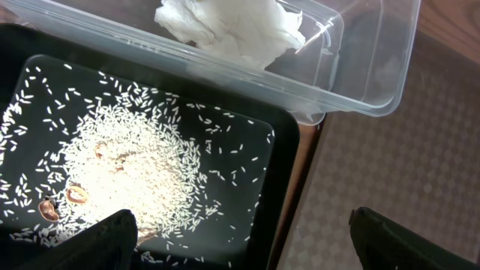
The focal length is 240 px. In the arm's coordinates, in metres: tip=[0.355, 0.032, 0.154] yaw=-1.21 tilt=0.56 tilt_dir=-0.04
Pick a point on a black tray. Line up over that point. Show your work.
Black tray: at (25, 43)
Going straight down, the gripper lands at: (203, 176)
Offset right in the image ≈ -0.154 m
Offset up in the image ≈ 0.115 m
Image right, in the arm's axes = (cos(yaw), sin(yaw)) = (cos(-1.21), sin(-1.21)) = (0.353, -0.936)
Image up, in the arm's axes = (-sin(yaw), cos(yaw)) = (0.936, 0.353)
Move = offset right × image right + offset up × image up = -0.154 × (0.353, -0.936) + 0.115 × (0.936, 0.353) = (0.053, 0.185) m
New position = tip + move = (0.355, 0.032) + (0.053, 0.185) = (0.408, 0.217) m
Distance to move = √(0.053² + 0.185²) = 0.192 m
Already lined up (within 0.02 m)? 0.192 ≥ 0.02, so no
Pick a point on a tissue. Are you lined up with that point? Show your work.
Tissue: at (245, 29)
Going straight down, the gripper lands at: (203, 176)
Offset right in the image ≈ 0.034 m
Offset up in the image ≈ 0.144 m
Image right, in the arm's axes = (cos(yaw), sin(yaw)) = (cos(-1.21), sin(-1.21)) = (0.353, -0.936)
Image up, in the arm's axes = (-sin(yaw), cos(yaw)) = (0.936, 0.353)
Move = offset right × image right + offset up × image up = 0.034 × (0.353, -0.936) + 0.144 × (0.936, 0.353) = (0.147, 0.019) m
New position = tip + move = (0.355, 0.032) + (0.147, 0.019) = (0.502, 0.051) m
Distance to move = √(0.147² + 0.019²) = 0.148 m
Lined up (within 0.02 m)? 0.148 ≥ 0.02, so no
